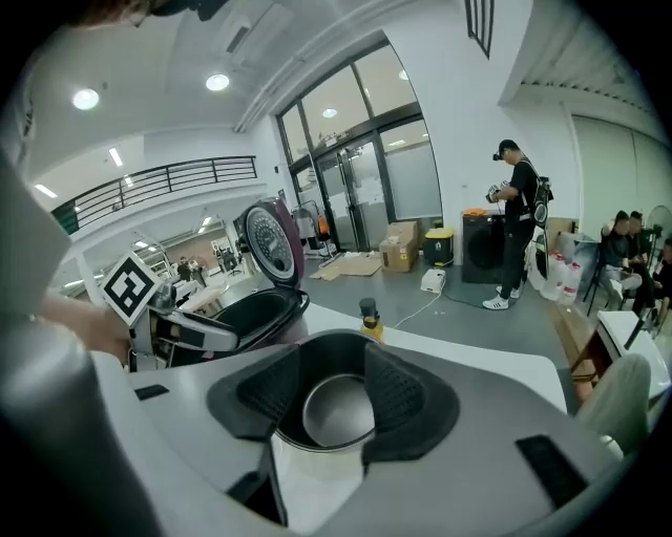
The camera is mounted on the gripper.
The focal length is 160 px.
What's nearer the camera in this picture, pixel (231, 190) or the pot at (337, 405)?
the pot at (337, 405)
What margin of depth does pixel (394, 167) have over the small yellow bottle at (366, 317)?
2.25 metres
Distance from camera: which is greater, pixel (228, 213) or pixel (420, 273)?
pixel (228, 213)
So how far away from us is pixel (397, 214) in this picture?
2.91 metres
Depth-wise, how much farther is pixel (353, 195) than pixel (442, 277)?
1.59 metres
